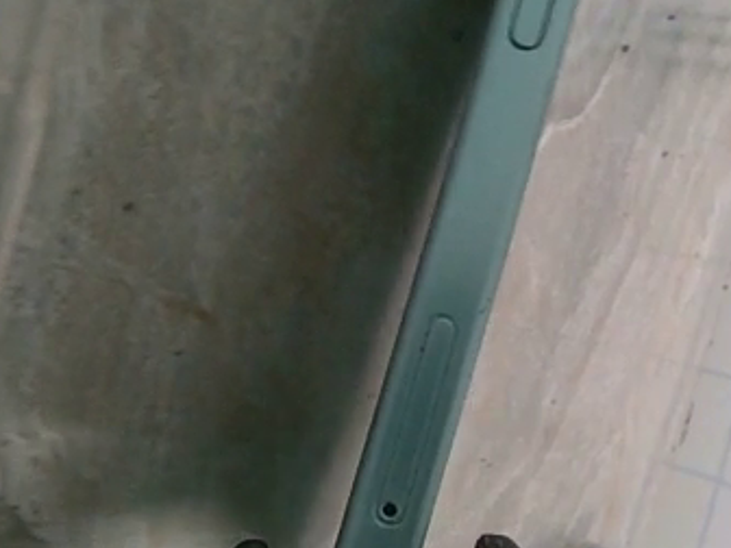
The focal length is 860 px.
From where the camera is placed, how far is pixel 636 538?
45.9 centimetres

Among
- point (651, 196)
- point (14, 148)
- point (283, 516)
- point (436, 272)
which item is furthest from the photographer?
point (651, 196)

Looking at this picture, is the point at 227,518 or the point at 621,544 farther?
the point at 621,544

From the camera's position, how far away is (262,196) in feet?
0.35

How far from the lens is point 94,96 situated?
0.08 metres

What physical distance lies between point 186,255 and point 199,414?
0.02m

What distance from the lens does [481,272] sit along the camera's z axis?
9.9 cm

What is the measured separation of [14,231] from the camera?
77mm

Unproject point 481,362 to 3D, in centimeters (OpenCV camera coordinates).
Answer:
(2.6, 1.9, 18.8)

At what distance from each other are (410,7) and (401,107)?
1.5 centimetres

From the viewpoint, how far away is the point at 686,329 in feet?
1.41

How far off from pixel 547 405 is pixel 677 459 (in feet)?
1.30

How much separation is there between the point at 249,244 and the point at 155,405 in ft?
0.07

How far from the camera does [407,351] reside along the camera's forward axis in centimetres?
9.8

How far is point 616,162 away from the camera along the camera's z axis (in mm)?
242

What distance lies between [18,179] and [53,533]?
39 millimetres

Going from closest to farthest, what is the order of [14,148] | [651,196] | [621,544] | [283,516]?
[14,148], [283,516], [651,196], [621,544]

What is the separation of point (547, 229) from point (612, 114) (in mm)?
46

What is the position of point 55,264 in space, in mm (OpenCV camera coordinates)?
(-30, -1, 82)

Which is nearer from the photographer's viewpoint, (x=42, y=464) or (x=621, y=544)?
(x=42, y=464)

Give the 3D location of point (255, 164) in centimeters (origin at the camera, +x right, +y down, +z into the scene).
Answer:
(-1.3, -1.3, 10.4)

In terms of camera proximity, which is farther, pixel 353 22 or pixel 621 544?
pixel 621 544

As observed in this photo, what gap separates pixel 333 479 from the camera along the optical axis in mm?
141
